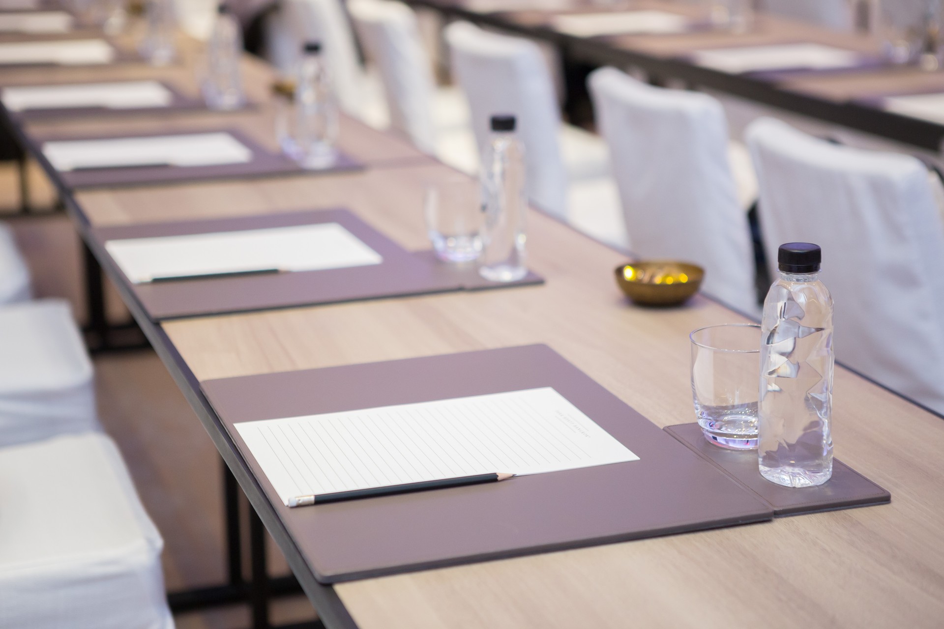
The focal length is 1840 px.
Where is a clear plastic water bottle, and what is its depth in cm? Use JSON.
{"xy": [797, 372], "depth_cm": 145.2}
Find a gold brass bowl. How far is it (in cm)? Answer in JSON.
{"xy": [659, 282], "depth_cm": 187.7}
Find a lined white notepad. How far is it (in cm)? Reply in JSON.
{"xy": [427, 443], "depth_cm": 152.3}
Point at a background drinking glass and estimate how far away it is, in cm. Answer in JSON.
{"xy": [727, 383], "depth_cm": 150.9}
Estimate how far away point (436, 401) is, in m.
1.608
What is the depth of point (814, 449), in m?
1.458
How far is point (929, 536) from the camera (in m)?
1.402
